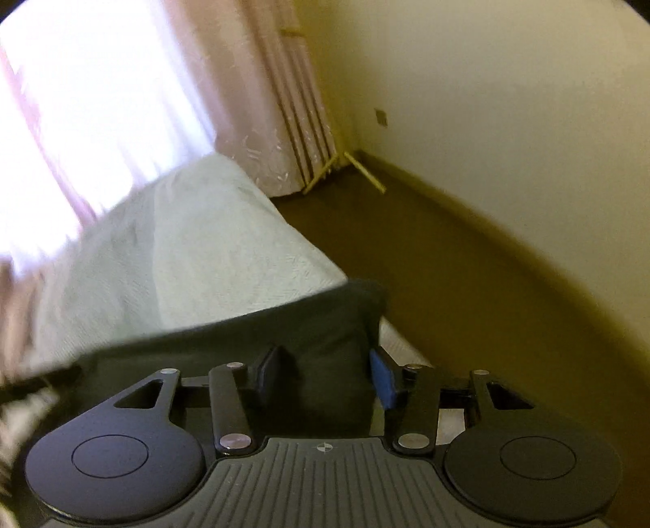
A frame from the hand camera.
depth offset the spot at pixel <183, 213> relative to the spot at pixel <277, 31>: -46.4 centimetres.
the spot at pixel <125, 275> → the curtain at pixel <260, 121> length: 107.3 centimetres.
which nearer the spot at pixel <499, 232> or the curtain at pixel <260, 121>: The spot at pixel <499, 232>.
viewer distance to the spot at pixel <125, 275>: 41.3 centimetres.
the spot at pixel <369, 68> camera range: 105.2 centimetres.
